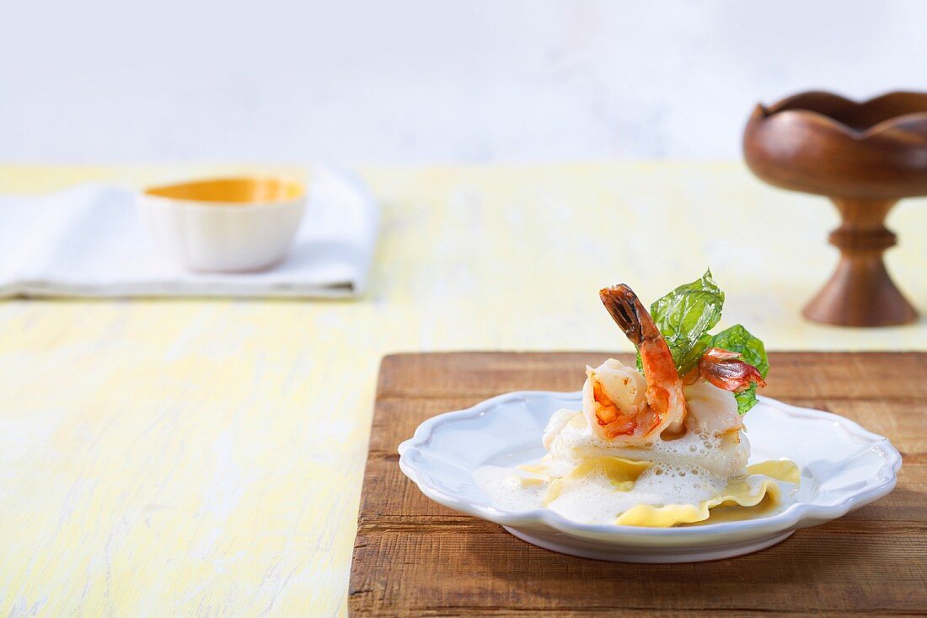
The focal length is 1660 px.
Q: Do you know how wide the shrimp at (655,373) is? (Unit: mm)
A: 39 mm
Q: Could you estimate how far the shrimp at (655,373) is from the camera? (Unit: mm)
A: 738 mm
